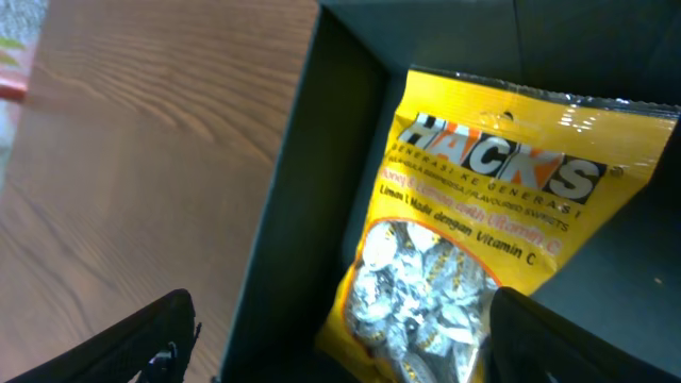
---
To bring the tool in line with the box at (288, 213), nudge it left.
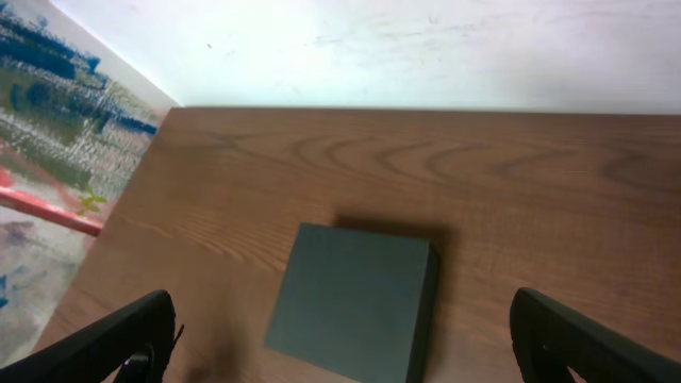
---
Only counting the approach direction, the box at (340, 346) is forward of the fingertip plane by 0.24 metres.
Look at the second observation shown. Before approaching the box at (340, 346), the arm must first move 0.00 metres to the right and 0.28 metres down.
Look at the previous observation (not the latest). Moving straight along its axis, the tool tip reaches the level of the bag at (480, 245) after 0.05 metres.
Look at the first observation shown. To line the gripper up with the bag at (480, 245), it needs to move 0.06 metres to the right.
